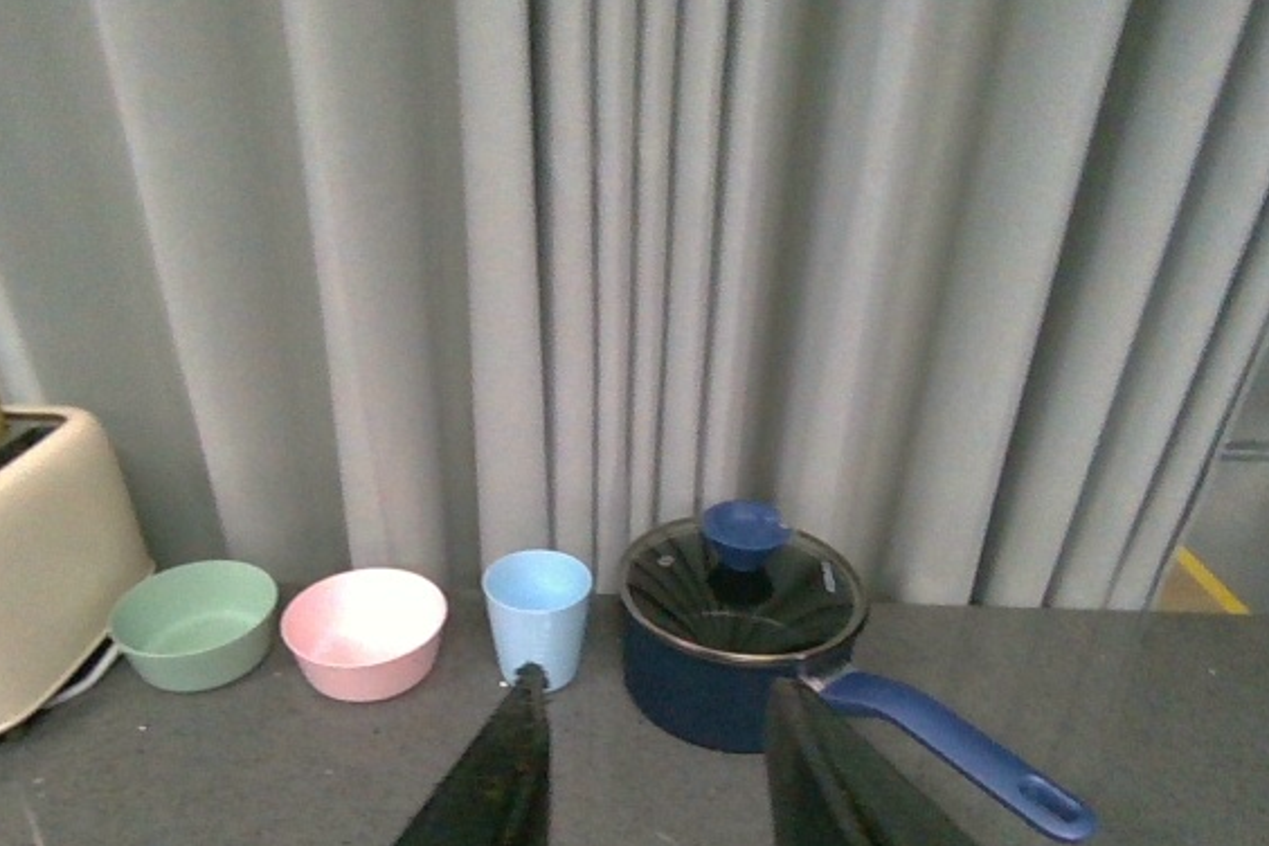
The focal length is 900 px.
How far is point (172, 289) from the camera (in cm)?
61.3
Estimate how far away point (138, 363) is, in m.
0.690
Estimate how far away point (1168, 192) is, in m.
0.527
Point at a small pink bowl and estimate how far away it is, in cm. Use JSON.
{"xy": [365, 628], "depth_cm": 68.7}
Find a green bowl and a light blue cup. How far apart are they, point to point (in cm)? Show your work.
Green bowl: pixel (194, 626), depth ≈ 69.3 cm
Light blue cup: pixel (538, 588), depth ≈ 66.1 cm
Offset across the image ≈ 27.0 cm
Depth offset = 69.3 − 66.1 = 3.2 cm
Straight-line distance = √(offset across the image² + depth offset²) = √(27.0² + 3.2²) = 27.2 cm
